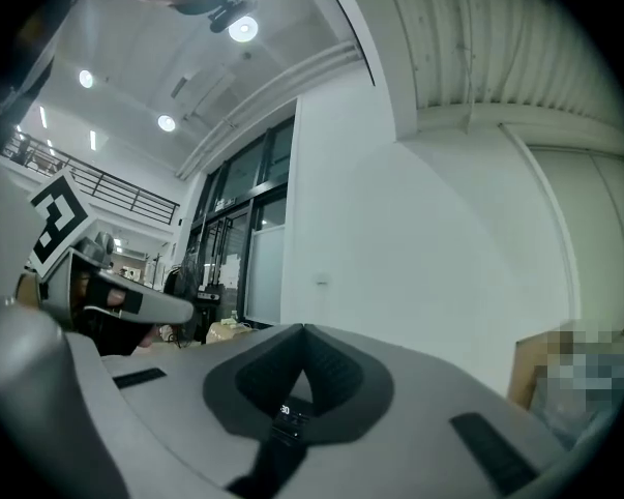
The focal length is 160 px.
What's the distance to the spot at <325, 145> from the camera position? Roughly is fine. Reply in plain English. About 1.5 m from the camera.
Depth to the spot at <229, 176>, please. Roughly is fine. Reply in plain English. Somewhere near 3.6 m.
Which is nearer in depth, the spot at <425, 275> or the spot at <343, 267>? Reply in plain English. It looks like the spot at <425, 275> is nearer.
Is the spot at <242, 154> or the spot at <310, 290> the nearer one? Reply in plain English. The spot at <310, 290>, by the look of it.
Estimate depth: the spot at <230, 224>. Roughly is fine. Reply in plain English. Roughly 2.7 m.
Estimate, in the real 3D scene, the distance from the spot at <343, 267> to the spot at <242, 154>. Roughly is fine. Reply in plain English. The distance is about 4.1 m.
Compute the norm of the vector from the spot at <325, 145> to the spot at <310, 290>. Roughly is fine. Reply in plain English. Roughly 1.5 m.
